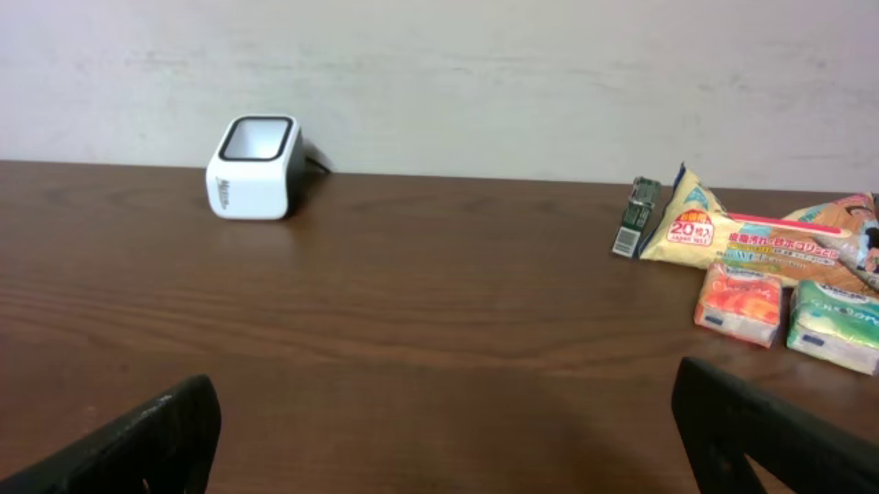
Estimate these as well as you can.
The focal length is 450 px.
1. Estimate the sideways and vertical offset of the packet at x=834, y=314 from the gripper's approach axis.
To line the gripper up with the packet at x=834, y=314 in its own frame, it should move 29.8 cm right and 11.4 cm down.
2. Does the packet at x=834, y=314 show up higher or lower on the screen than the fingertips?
The packet at x=834, y=314 is higher in the shot.
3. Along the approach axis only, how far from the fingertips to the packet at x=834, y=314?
Along the gripper's pointing direction, the packet at x=834, y=314 lies ahead of the fingertips by 21.0 cm.
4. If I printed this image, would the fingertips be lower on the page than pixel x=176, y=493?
No.
